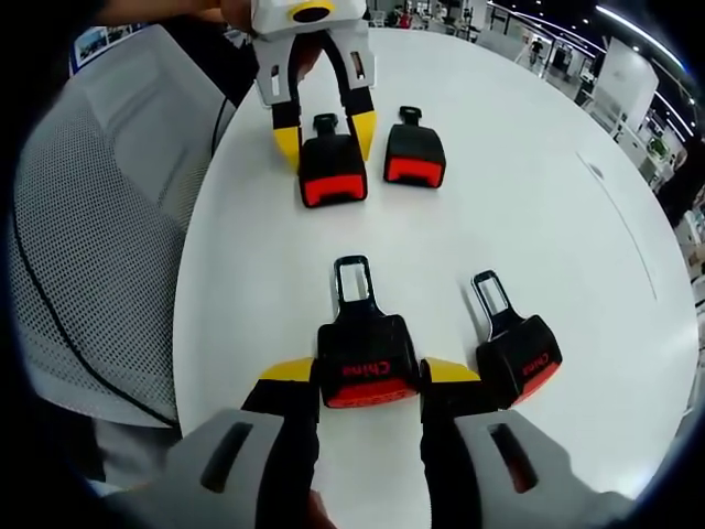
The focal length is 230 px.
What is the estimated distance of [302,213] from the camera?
0.182 meters

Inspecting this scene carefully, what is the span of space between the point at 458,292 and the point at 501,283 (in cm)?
3.9

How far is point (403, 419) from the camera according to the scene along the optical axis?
112mm

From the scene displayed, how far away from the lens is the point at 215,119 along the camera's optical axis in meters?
0.249

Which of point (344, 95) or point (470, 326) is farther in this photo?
point (344, 95)

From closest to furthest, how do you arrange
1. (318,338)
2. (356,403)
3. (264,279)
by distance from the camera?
(356,403) < (318,338) < (264,279)

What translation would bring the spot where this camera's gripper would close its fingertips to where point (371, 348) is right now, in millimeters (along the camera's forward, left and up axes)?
(-10, -2, 17)

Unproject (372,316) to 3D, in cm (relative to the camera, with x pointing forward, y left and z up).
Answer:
(13.2, -0.7, -3.1)

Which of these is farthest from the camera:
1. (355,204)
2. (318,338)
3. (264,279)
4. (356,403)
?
(355,204)

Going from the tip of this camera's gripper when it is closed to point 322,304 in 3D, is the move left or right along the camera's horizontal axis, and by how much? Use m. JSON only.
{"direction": "left", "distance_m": 0.029}

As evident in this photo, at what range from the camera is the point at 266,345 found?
13.3 cm

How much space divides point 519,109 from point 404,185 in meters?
0.398

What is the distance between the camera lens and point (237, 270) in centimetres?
15.7

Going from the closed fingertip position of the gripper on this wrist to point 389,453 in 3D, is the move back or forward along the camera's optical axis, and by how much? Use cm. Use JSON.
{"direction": "back", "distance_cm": 2.4}

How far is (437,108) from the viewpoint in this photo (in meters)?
0.278

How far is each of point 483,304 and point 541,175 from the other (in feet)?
0.760

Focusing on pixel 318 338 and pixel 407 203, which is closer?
pixel 318 338

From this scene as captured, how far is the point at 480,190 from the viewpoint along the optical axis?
0.200 metres

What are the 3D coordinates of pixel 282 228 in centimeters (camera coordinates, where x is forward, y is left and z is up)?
(17.5, 6.1, 2.7)

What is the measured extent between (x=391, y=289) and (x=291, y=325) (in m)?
0.069

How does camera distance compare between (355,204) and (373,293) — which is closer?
(373,293)

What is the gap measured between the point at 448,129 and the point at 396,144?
13.7 cm

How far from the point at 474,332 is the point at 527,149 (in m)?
0.301

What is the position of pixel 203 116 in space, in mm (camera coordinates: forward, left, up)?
(229, 228, 214)

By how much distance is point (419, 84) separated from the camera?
317 mm

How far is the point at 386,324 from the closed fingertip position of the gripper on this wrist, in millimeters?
30

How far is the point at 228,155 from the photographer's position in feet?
0.747
